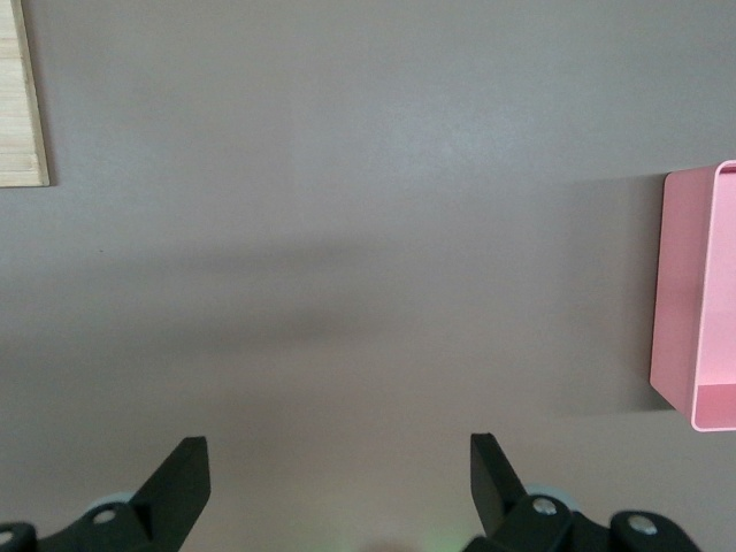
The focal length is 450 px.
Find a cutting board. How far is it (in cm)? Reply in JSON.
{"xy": [22, 93], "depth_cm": 54.9}
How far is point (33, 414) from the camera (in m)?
0.653
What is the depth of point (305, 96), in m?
0.558
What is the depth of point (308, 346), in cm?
62.5
